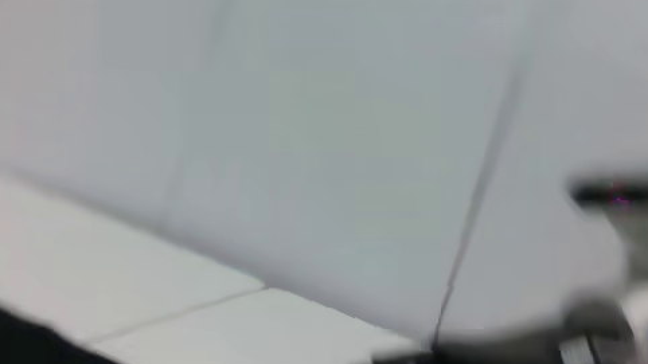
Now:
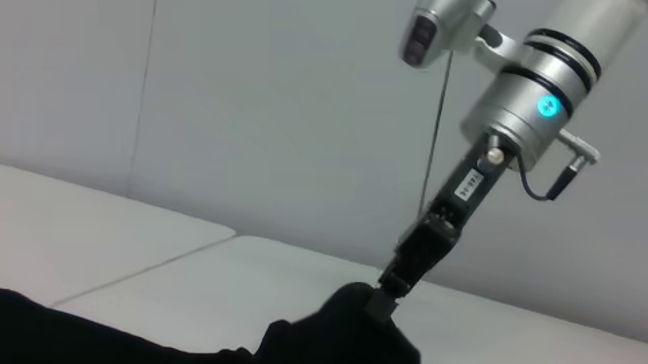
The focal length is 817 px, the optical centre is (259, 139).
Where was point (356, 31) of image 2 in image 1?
[404, 99]
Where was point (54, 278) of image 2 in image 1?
[87, 316]
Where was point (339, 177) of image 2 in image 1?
[372, 242]
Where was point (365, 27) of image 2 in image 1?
[413, 96]
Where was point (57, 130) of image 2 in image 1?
[98, 165]
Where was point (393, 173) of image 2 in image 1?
[427, 244]
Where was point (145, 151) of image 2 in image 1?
[183, 194]
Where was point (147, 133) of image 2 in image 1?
[186, 177]
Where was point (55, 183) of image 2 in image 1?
[91, 216]
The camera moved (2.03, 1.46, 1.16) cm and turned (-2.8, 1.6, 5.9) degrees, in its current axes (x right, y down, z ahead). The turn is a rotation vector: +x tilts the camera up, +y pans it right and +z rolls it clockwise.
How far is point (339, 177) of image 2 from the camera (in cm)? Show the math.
Same point in image 1: (372, 242)
Lens distortion: small
Without the rotation = (372, 242) rotated by (2.8, -1.6, -5.9) degrees = (356, 191)
Disparity in x = 356 - 339 = 17 px
Pixels from centre = 356 - 259 = 97 px
Depth = (focal length · move right - pixels from centre · move ahead) / disparity = (817 · 2.03 - 97 · 1.16) / 17 = (1658.51 - 112.52) / 17 = 1545.99 / 17 = 90.9 cm
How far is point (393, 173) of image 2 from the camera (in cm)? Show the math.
Same point in image 1: (427, 244)
Lens distortion: small
Without the rotation = (427, 244) rotated by (2.8, -1.6, -5.9) degrees = (410, 187)
Disparity in x = 410 - 393 = 17 px
Pixels from centre = 410 - 259 = 151 px
Depth = (focal length · move right - pixels from centre · move ahead) / disparity = (817 · 2.03 - 151 · 1.16) / 17 = (1658.51 - 175.16) / 17 = 1483.35 / 17 = 87.3 cm
